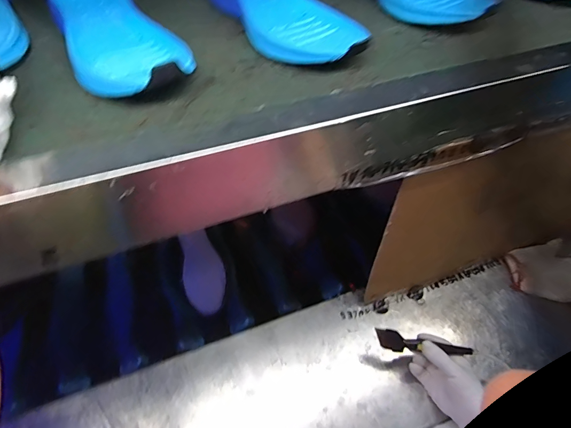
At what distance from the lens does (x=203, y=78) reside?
0.38m

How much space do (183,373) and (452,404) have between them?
406mm

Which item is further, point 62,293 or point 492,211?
point 492,211

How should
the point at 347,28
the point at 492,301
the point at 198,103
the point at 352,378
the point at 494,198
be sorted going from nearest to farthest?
the point at 198,103, the point at 347,28, the point at 352,378, the point at 492,301, the point at 494,198

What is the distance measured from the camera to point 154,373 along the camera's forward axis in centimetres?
59.0

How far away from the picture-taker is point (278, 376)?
592mm

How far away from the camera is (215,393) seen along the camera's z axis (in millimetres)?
577

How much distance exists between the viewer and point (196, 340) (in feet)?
2.17

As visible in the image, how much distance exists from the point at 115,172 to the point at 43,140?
0.274 ft

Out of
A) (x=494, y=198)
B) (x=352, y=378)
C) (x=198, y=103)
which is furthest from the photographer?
(x=494, y=198)

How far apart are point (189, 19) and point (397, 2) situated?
0.25 metres

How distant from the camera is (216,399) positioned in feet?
1.87

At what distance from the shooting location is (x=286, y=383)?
586 mm

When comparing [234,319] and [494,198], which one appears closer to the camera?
[234,319]

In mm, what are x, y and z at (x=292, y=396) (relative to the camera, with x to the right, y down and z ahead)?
(10, 278, 573)

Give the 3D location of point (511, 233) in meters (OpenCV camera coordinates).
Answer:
(0.499, 0.043, 0.829)

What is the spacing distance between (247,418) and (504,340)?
0.44m

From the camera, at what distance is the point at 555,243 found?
0.75 meters

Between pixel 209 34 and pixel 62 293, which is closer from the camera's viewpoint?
pixel 209 34

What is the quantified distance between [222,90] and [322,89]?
0.321ft

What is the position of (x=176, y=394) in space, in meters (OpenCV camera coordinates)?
(-0.166, 0.273, 0.574)

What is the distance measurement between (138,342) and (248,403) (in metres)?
0.23

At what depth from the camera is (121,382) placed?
1.897ft
